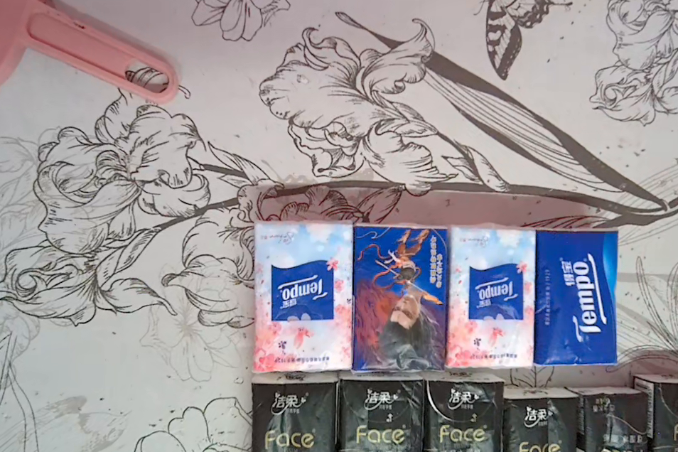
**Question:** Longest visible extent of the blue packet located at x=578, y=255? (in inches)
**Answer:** 2.8

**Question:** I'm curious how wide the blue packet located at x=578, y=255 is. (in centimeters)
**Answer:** 4.7

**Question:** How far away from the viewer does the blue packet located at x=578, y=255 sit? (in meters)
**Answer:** 0.272

